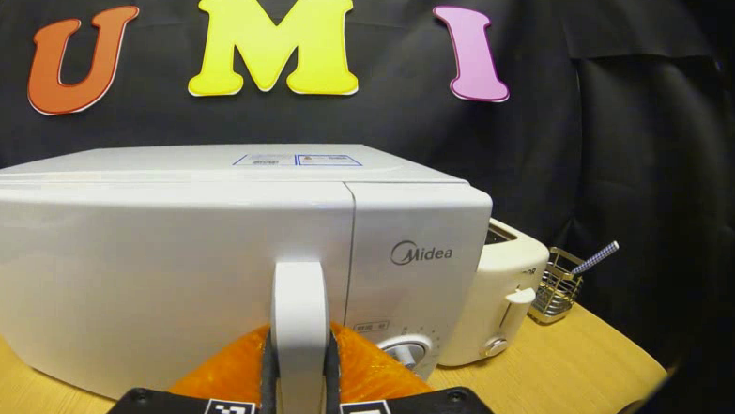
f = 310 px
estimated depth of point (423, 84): 24.2 inches
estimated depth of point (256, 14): 18.9 inches
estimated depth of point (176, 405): 2.3 inches
